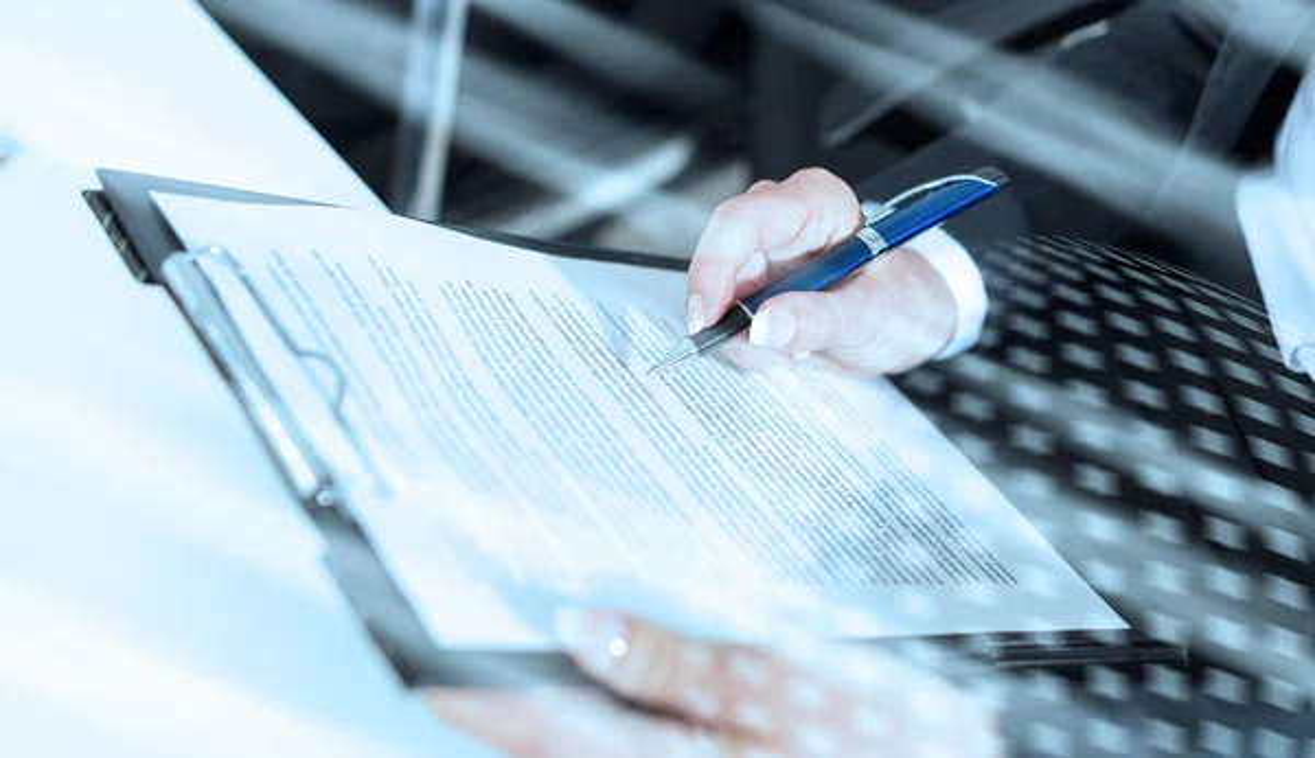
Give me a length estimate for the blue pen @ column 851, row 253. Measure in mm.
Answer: about 155 millimetres
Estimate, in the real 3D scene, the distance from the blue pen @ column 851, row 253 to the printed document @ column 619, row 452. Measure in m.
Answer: about 0.15 metres
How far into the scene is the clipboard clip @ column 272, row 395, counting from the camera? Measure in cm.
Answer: about 54 centimetres
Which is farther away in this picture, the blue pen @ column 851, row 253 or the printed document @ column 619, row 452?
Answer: the blue pen
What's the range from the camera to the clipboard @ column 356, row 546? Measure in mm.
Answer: about 514 millimetres
